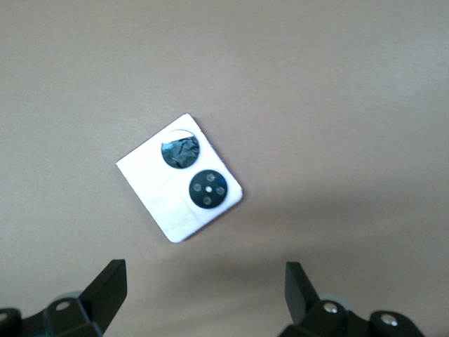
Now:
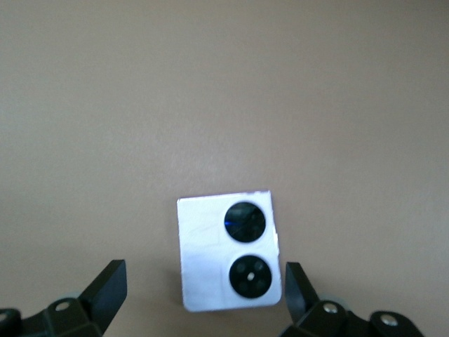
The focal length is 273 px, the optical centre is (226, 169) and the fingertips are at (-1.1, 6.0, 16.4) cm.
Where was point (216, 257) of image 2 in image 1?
[173, 190]
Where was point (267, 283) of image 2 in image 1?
[224, 186]
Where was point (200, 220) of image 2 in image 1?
[144, 169]
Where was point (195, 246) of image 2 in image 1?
[152, 192]
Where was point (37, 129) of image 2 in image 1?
out of view
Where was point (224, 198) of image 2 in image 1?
[153, 140]
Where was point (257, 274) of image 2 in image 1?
[213, 185]
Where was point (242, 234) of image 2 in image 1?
[183, 161]
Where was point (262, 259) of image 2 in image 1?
[210, 170]
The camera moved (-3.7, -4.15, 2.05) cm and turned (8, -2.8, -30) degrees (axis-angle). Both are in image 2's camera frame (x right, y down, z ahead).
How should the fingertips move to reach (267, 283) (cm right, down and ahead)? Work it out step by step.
Same point in image 1: (224, 186)
Lens distortion: small
Corrected for the turn = (224, 186) rotated by (-8, 2.8, 30) degrees = (219, 223)
Shift in y = 223 − 283 = -60 px
Pixels from centre = 223 − 169 = 54 px
Depth = (focal length × move down − pixels from centre × move ahead) / shift = (273 × (-4.15) − 54 × 2.05) / (-60) = (-1132.95 − 110.7) / (-60) = -1243.65 / (-60) = 20.7 cm
Right of the camera = (x − centre x) × depth / focal length = (267 − 226) × 20.7 / 273 = 3.1 cm
Down from the camera = (y − centre y) × depth / focal length = (283 − 169) × 20.7 / 273 = 8.6 cm
From the fingertips = (right, down, depth) − fingertips = (3.1, 8.6, 20.7) − (-1.1, 6.0, 16.4) = (4.2, 2.6, 4.3) cm
Between the fingers? no
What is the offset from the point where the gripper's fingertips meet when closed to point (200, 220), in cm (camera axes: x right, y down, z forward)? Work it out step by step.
Same point in image 1: (144, 169)
Lens distortion: small
Corrected for the turn = (144, 169) rotated by (-8, 2.8, 30) degrees = (159, 168)
Shift in y = 168 − 220 = -52 px
Pixels from centre = 168 − 169 = -1 px
Depth = (focal length × move down − pixels from centre × move ahead) / shift = (273 × (-4.15) − (-1) × 2.05) / (-52) = (-1132.95 − (-2.05)) / (-52) = -1130.9 / (-52) = 21.7 cm
Right of the camera = (x − centre x) × depth / focal length = (200 − 226) × 21.7 / 273 = -2.1 cm
Down from the camera = (y − centre y) × depth / focal length = (220 − 169) × 21.7 / 273 = 4.1 cm
From the fingertips = (right, down, depth) − fingertips = (-2.1, 4.1, 21.7) − (-1.1, 6.0, 16.4) = (-1.0, -1.9, 5.3) cm
Between the fingers? no
